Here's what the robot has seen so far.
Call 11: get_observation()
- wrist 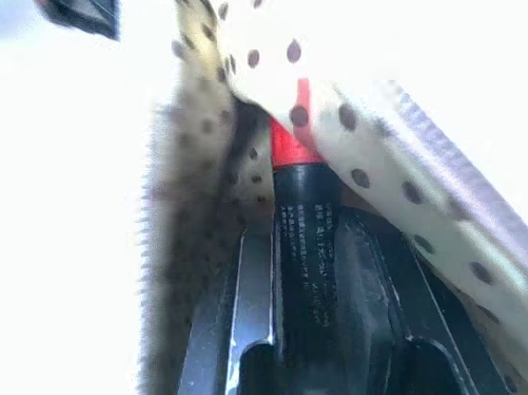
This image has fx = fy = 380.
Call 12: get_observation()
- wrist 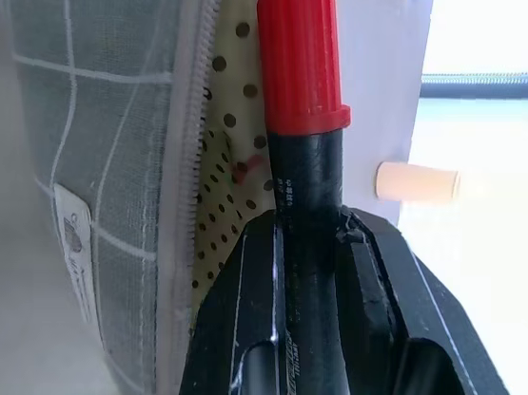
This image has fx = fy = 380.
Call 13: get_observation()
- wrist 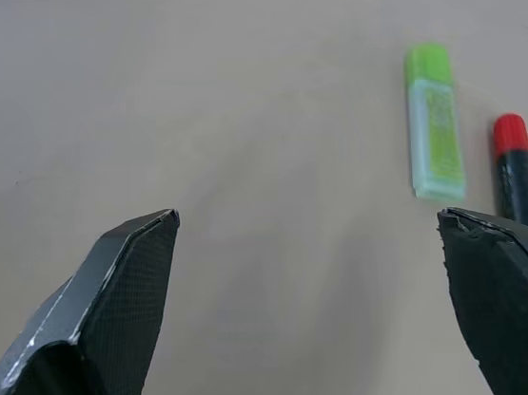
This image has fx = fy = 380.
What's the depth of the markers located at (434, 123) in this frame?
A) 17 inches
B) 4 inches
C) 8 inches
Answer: C
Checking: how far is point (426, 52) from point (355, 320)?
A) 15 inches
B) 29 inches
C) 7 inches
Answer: C
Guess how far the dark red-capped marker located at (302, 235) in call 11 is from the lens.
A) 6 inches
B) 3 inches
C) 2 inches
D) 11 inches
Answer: B
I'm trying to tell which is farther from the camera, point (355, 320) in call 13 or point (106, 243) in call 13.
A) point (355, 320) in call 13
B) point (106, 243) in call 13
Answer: A
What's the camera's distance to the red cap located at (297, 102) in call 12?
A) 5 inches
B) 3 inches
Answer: B
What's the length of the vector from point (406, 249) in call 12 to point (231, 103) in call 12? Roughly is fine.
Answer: 2 inches
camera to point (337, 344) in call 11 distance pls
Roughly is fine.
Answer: 3 inches
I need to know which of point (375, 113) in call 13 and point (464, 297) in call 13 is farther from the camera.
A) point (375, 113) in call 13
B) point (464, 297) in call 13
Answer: A
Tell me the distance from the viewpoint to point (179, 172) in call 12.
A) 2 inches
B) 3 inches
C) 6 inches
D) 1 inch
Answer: B
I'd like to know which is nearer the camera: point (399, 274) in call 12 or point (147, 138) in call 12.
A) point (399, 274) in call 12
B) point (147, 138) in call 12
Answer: A
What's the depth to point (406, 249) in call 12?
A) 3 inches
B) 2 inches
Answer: A
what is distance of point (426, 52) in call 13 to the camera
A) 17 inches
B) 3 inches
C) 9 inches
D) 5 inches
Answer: C
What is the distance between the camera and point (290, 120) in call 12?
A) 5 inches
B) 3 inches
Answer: B
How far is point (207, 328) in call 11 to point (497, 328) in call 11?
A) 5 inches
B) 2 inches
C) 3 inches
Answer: B
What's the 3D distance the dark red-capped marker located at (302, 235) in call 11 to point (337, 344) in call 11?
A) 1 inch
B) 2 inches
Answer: A
